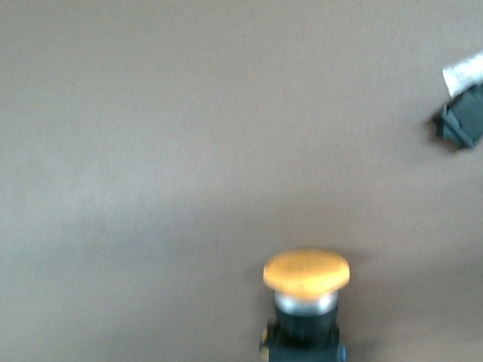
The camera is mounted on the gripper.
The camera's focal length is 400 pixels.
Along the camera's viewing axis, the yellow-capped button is 177 mm out.
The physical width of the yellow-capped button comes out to 39 mm.
